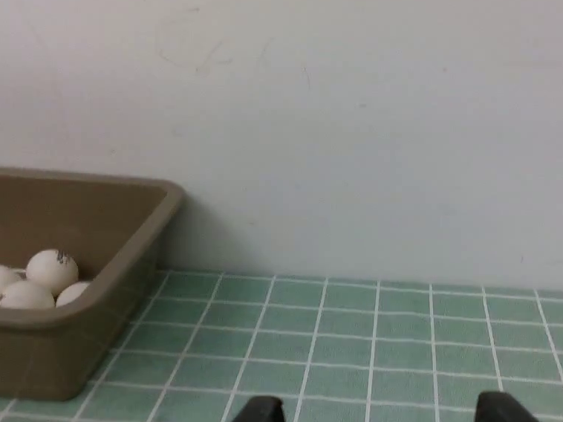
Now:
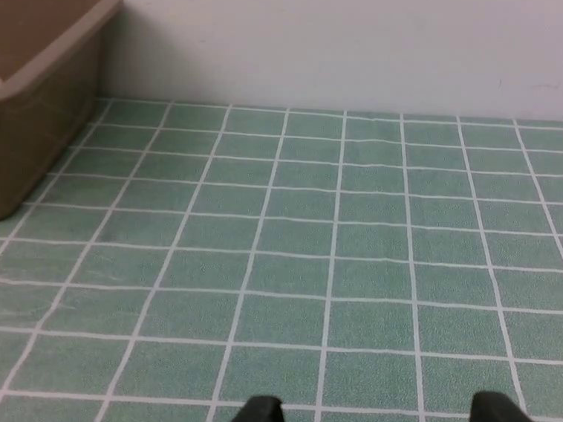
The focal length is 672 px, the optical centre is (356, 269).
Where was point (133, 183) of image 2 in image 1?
[186, 359]
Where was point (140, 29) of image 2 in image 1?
[198, 213]
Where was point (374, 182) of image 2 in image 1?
[405, 358]
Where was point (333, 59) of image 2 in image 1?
[368, 237]
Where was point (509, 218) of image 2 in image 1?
[531, 400]
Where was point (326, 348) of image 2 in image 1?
out of view
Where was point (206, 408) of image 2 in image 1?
out of view
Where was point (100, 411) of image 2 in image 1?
out of view
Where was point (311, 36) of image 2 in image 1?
[349, 219]
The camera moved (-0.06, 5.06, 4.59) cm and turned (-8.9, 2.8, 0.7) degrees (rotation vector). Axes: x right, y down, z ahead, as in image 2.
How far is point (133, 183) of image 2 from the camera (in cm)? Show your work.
In image 1: (186, 359)
Lens distortion: small
Without the rotation = (186, 359) rotated by (8.9, -2.8, -0.7) degrees = (153, 257)
Shift in y = 257 - 183 = 74 px
Pixels from centre = 257 - 269 = -12 px
Depth = (focal length · move down - pixels from centre · move ahead) / shift = (672 · 5.06 - (-12) · 4.59) / 74 = (3400.32 - (-55.08)) / 74 = 3455.4 / 74 = 46.7 cm
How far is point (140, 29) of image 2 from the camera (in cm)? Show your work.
In image 1: (198, 213)
Lens distortion: small
Without the rotation = (198, 213) rotated by (8.9, -2.8, -0.7) degrees = (157, 106)
Shift in y = 106 - 29 = 77 px
Pixels from centre = 106 - 269 = -163 px
Depth = (focal length · move down - pixels from centre · move ahead) / shift = (672 · 5.06 - (-163) · 4.59) / 77 = (3400.32 - (-748.17)) / 77 = 4148.49 / 77 = 53.9 cm
